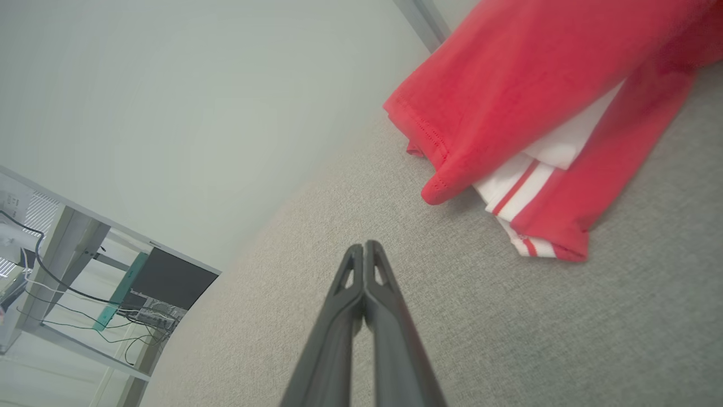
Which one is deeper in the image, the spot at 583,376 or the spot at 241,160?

The spot at 241,160 is more distant.

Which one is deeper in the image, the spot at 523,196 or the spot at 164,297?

The spot at 164,297 is more distant.

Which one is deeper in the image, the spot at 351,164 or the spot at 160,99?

The spot at 160,99 is more distant.

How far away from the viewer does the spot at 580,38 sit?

Estimated at 13.0 cm.

